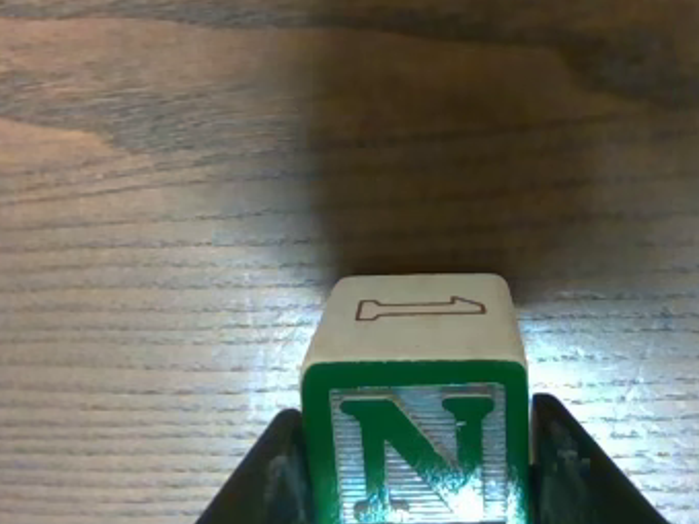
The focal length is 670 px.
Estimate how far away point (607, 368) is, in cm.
11.7
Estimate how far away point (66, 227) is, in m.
0.123
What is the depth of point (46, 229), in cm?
12.4
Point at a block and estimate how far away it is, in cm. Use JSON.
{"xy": [416, 366], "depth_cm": 9.0}
